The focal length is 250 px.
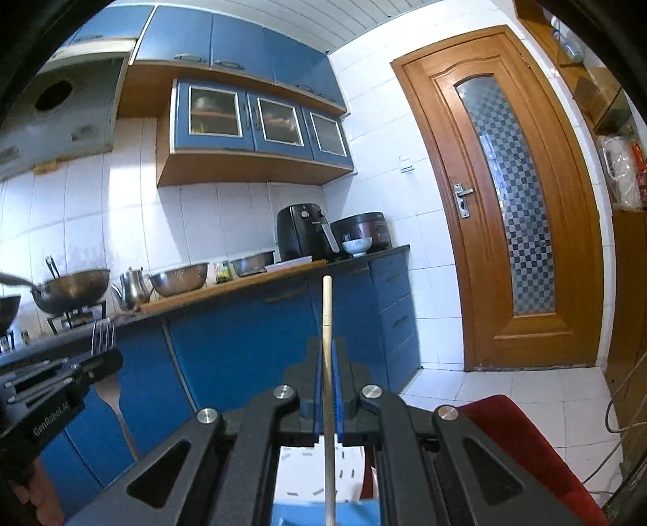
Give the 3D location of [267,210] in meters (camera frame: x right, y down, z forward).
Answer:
(-0.327, -0.405, 1.354)

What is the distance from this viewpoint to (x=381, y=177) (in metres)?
1.39

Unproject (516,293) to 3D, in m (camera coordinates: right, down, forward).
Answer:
(0.996, 0.066, 1.007)

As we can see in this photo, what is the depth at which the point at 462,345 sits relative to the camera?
4.158ft

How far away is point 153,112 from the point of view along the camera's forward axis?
0.80 metres

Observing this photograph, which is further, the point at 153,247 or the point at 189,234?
the point at 189,234

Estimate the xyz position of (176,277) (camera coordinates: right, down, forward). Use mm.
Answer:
(-436, -10, 643)

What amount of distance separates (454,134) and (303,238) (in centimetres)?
99.2

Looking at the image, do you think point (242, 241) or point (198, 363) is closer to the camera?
point (198, 363)

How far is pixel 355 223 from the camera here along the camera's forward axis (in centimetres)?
128.6

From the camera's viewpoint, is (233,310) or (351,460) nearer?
(351,460)

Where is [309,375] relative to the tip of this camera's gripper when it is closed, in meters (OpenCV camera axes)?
(-0.006, -0.002, -0.042)

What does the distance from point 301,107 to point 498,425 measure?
1.58 metres

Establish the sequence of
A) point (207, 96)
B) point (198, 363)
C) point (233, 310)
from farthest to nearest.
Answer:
point (207, 96)
point (233, 310)
point (198, 363)

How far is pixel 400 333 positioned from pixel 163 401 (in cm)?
114.8

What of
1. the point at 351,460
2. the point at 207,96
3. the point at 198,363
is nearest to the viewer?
the point at 351,460

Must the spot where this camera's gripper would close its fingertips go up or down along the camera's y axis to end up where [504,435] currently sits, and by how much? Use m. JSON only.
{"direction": "down", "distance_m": 0.163}

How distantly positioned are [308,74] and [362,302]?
1.40 metres

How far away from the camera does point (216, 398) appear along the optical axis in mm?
561

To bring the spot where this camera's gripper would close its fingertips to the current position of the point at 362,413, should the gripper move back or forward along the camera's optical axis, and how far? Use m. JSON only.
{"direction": "back", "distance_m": 0.058}

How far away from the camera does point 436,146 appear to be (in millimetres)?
1113

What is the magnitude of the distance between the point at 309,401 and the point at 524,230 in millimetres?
1340

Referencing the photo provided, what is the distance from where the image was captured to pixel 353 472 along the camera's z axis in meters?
0.16

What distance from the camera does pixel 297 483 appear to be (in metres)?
0.16

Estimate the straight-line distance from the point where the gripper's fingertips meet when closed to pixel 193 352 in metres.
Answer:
0.54

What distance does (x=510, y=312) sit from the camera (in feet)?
3.39

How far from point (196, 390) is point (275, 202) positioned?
1143 millimetres
